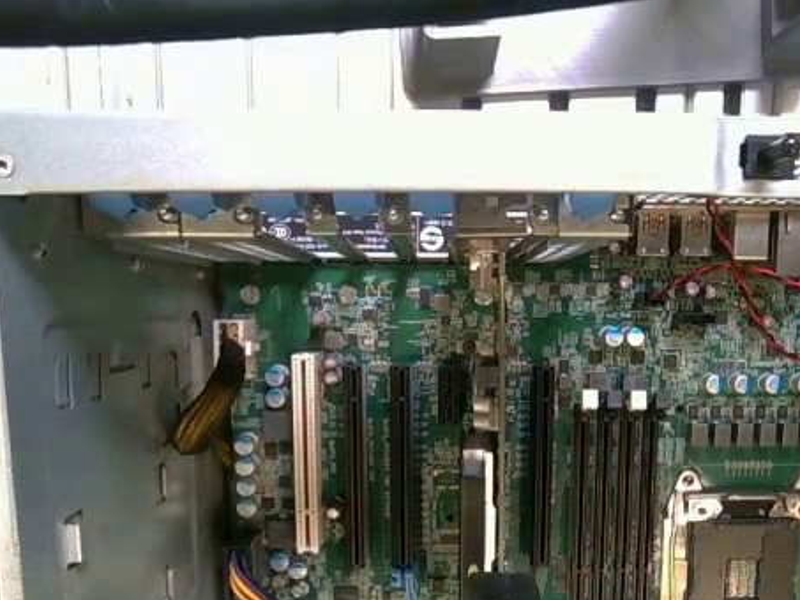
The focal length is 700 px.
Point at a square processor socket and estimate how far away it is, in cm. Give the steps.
Pixel: (740, 558)
Edge pixels: (689, 579), (793, 579)
Size in pixels = 793 - 689 = 104 px
Real size ~ 4.9 cm
Distance from the camera = focal length * real size / size in pixels = 700 * 4.9 / 104 = 33.0 cm
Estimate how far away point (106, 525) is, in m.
0.206
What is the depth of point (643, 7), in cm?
29.9
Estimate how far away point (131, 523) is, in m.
0.222
